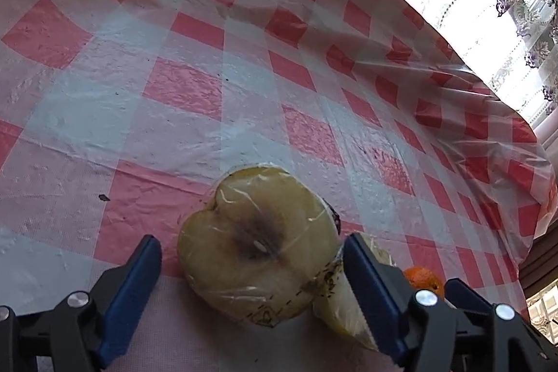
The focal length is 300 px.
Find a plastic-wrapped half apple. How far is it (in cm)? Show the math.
Pixel: (258, 254)
Opposite edges: (207, 204), (316, 292)
Size in pixels = √((316 - 207)² + (292 - 204)²) = 140 px
Real size ≈ 5.5 cm
Depth = focal length × real size / size in pixels = 300 × 5.5 / 140 = 11.8 cm
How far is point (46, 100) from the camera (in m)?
0.138
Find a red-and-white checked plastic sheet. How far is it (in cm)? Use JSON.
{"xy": [88, 33], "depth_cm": 19.0}
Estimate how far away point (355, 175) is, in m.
0.248
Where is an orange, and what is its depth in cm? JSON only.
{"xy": [419, 276], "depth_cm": 15.8}
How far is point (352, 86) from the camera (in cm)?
40.8
